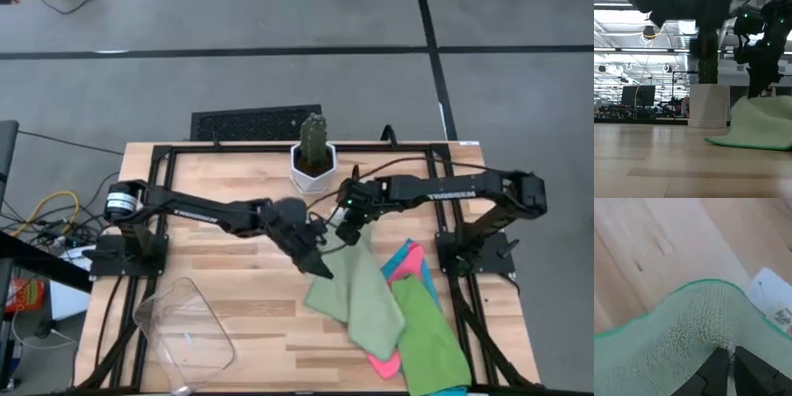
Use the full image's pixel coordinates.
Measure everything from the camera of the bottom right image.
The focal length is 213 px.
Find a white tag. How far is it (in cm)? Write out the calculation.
Location: (777, 300)
Edges: (763, 313), (787, 282)
Span in the image = √((787 − 763)² + (313 − 282)²) = 39 px
Physical span ≈ 3.5 cm
Depth = focal length × physical span ÷ span in the image = 213 × 3.5 ÷ 39 = 19.1 cm
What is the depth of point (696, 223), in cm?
19.7
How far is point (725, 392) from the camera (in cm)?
6.2
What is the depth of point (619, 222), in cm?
20.2
